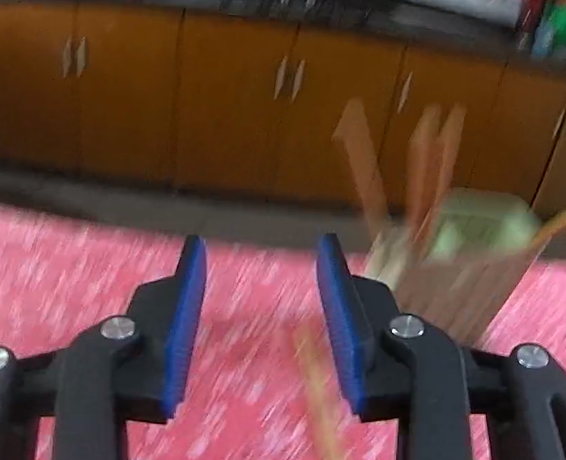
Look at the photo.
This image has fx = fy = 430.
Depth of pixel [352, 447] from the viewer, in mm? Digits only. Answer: 301
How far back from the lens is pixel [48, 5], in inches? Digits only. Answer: 46
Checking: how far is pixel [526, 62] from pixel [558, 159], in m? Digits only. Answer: 0.51
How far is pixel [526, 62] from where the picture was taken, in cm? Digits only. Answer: 133
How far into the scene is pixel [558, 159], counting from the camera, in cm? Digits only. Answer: 158
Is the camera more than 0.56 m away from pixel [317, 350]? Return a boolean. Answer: False
